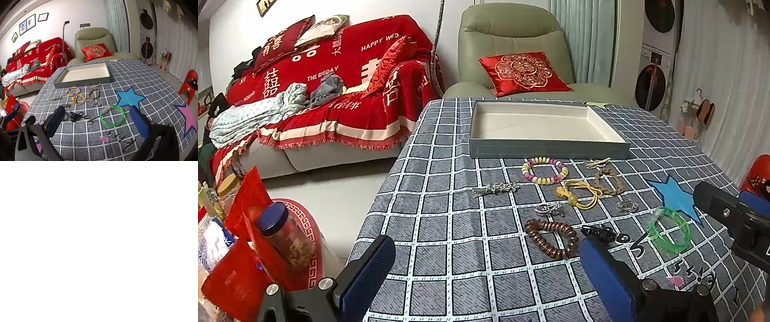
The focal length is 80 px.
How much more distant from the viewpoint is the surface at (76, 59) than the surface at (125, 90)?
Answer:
697 mm.
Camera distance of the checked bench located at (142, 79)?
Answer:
353 mm.
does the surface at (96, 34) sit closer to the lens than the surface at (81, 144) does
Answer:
No.
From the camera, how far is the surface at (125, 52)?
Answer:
1046 mm.
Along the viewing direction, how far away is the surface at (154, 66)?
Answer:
1794 mm.
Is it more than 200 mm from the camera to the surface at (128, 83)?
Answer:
Yes.
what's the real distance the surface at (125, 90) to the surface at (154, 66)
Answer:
2294 mm.
